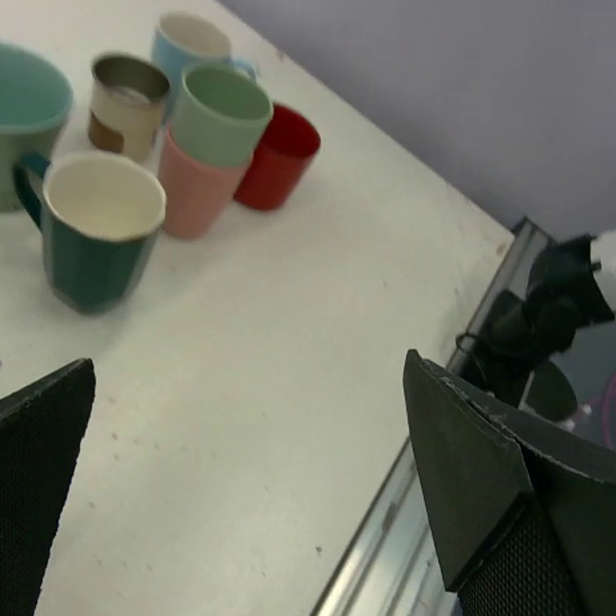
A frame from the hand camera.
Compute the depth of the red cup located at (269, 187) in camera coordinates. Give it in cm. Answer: About 54.8 cm
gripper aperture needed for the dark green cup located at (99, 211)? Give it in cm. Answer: About 8.9 cm
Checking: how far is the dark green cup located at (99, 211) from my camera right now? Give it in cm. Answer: About 39.8 cm
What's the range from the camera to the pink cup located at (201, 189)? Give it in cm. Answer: About 45.2 cm
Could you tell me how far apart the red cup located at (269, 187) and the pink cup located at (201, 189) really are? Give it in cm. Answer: About 11.4 cm
